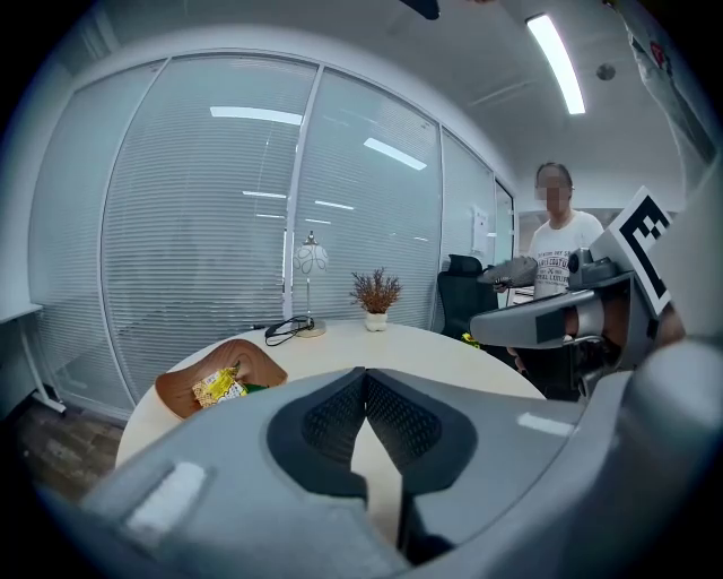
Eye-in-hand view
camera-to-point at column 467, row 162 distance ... 139.9 cm
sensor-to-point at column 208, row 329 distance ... 63.9 cm
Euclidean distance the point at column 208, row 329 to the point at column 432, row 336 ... 103.4 cm
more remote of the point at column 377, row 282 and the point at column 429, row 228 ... The point at column 429, row 228
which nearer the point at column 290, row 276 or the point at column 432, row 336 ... The point at column 432, row 336
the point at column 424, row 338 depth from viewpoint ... 66.1 cm
